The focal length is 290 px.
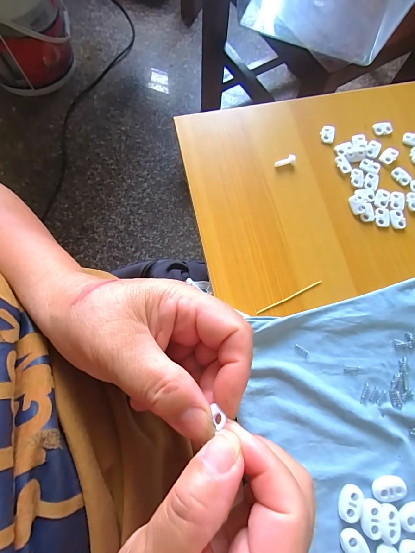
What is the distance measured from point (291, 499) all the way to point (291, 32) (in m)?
0.672

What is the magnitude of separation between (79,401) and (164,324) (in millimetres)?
69

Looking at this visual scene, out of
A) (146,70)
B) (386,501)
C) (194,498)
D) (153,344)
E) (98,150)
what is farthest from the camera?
(146,70)

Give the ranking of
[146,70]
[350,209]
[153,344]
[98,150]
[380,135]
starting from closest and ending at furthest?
[153,344] → [350,209] → [380,135] → [98,150] → [146,70]

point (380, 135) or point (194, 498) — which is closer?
point (194, 498)

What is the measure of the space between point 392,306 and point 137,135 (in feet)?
3.080

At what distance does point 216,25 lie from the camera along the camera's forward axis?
0.827 m

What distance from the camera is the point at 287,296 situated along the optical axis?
239 millimetres

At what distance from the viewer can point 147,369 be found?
13.0 centimetres

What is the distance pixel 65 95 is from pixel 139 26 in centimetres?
43.8

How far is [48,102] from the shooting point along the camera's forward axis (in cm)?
100.8

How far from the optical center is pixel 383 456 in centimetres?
20.6

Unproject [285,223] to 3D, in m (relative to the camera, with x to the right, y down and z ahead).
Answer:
(0.069, -0.046, 0.257)

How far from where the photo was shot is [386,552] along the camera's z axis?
18.4 centimetres

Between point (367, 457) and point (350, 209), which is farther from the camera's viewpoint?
point (350, 209)

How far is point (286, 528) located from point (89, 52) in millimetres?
1398

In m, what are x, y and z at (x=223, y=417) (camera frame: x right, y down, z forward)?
(0.007, 0.065, 0.131)

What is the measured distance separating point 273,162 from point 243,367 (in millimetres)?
211

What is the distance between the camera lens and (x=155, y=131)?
96.4 centimetres

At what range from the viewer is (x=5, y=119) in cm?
101.5

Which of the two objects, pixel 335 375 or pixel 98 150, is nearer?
pixel 335 375

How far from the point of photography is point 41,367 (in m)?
0.152

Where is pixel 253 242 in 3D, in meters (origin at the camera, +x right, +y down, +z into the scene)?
(0.040, -0.029, 0.250)
